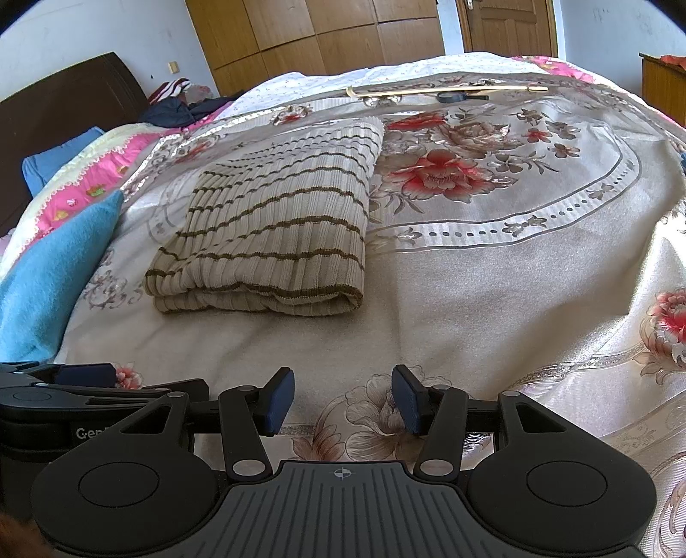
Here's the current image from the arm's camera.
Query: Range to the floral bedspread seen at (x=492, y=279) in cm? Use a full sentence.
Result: In camera coordinates, the floral bedspread seen at (x=492, y=279) has a depth of 20.0 centimetres.
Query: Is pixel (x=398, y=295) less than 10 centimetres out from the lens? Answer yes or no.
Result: No.
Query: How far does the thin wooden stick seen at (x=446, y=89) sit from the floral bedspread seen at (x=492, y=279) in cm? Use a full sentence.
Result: The estimated distance from the thin wooden stick seen at (x=446, y=89) to the floral bedspread seen at (x=492, y=279) is 56.8 centimetres.
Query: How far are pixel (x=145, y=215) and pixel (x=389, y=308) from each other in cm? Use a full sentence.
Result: In the real scene, pixel (x=145, y=215) and pixel (x=389, y=308) are separated by 42.5 centimetres, point to point.
